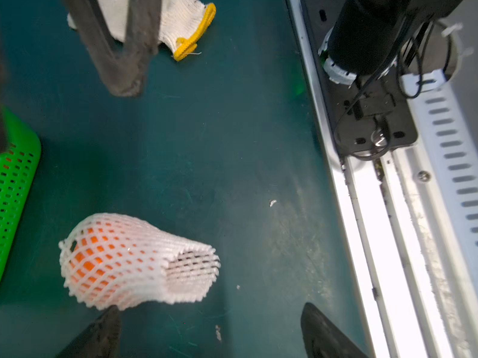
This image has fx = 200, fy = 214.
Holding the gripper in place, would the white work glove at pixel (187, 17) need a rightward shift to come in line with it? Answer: yes
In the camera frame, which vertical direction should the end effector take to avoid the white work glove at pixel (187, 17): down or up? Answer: down
